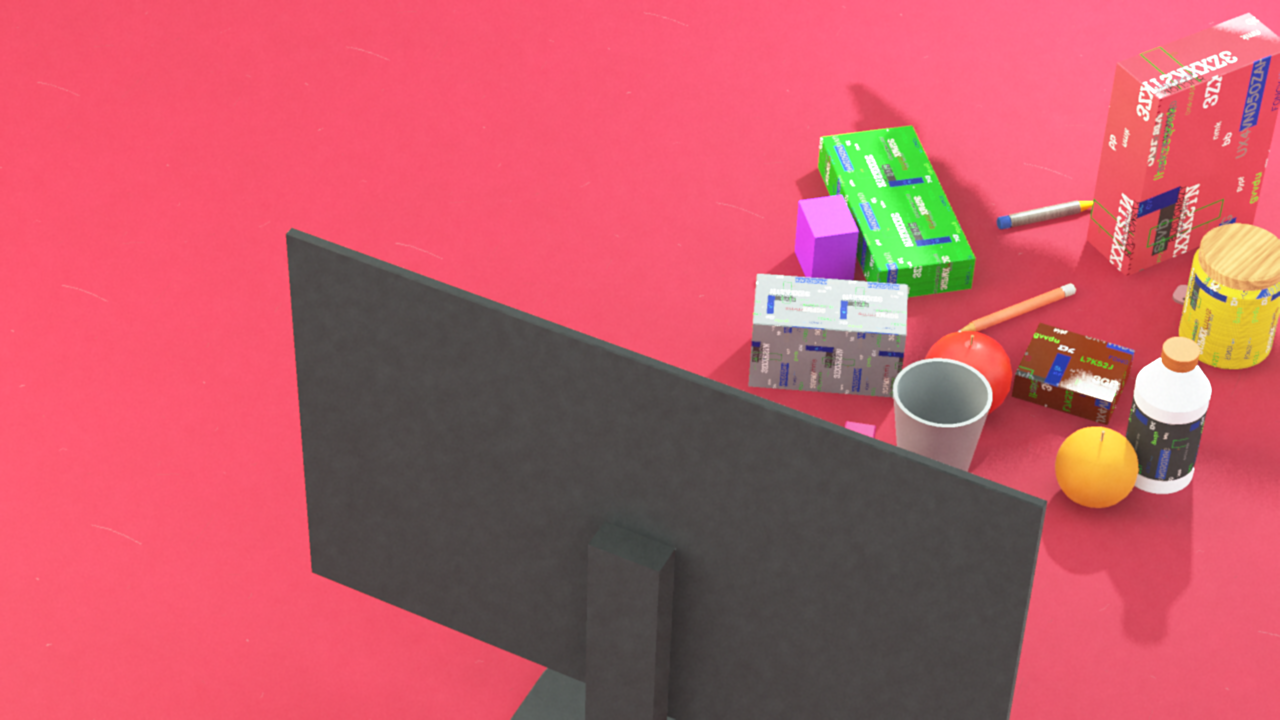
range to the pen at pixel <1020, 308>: 2.6 metres.
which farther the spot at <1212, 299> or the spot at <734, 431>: The spot at <1212, 299>.
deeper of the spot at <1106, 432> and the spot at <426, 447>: The spot at <1106, 432>.
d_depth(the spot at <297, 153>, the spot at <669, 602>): 0.7 metres.
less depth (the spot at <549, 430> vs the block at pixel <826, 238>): The spot at <549, 430>.
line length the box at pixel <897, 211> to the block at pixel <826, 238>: 0.1 metres.
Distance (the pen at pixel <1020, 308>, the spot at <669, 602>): 0.7 metres.
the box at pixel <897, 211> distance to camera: 2.7 metres.
